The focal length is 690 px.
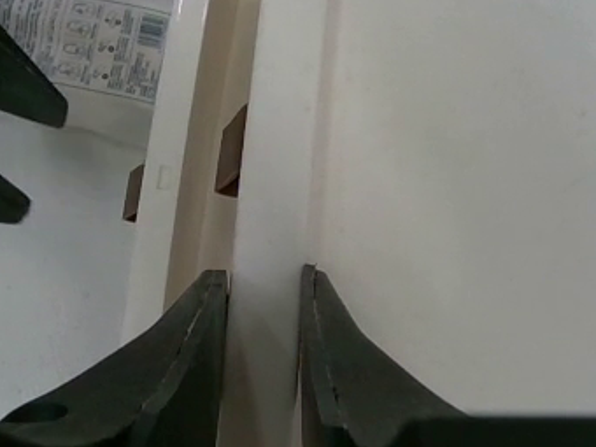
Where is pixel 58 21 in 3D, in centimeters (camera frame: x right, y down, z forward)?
(-12.9, -10.9, 36.6)

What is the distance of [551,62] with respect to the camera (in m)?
0.176

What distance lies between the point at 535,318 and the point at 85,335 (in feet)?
0.917

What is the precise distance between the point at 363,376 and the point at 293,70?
0.085 metres

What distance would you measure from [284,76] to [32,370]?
0.948 feet

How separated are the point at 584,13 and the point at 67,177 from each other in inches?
11.97

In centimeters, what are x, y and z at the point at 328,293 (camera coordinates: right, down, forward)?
(0.6, 1.3, 12.7)

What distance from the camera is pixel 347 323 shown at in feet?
0.360

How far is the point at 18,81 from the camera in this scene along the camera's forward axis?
24.8 centimetres

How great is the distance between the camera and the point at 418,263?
0.164 metres

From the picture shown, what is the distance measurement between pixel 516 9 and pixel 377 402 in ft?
0.434

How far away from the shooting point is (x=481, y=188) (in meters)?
0.169

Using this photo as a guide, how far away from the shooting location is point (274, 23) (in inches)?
6.10

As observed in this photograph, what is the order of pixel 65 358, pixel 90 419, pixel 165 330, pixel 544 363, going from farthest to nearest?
pixel 65 358 > pixel 544 363 > pixel 165 330 > pixel 90 419

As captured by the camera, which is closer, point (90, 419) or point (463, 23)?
point (90, 419)

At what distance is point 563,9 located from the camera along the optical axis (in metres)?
0.178

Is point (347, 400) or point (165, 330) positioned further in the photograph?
point (165, 330)

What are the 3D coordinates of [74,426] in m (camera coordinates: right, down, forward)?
(-0.022, 0.020, 0.067)

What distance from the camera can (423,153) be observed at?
16.8cm

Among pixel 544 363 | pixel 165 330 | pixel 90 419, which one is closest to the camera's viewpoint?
pixel 90 419

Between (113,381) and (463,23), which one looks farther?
(463,23)

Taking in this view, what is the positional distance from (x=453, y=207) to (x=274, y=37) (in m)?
0.059

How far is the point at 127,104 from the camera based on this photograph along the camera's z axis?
0.368 meters
